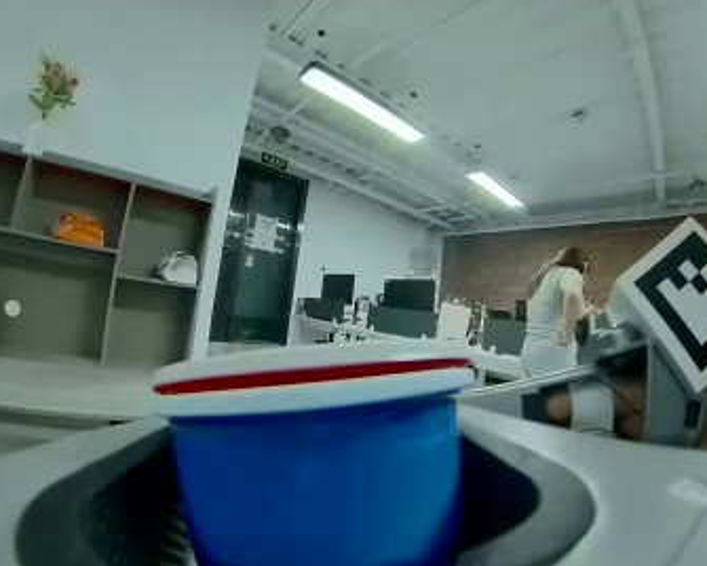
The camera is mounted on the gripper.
Operator: I want to know how far point (172, 146) is from the camera. Give it in centimetres. Round it.
Robot: 94
Operator: I want to know how far point (480, 159) is from the camera. Give it in centimetres. Round it.
Robot: 365
Operator: I want to know how far point (165, 98) is from the camera. Give it in centimetres. Round it.
Robot: 91
Operator: I want to know how far point (51, 239) is from the camera. Give it in centimetres. Round it.
Robot: 63
Operator: I want to know how far point (522, 121) is from the camera. Give it in centimetres. Round it.
Robot: 276
Operator: I want to know how far point (110, 334) is from the camera. Give it in centimetres. Round it.
Robot: 84
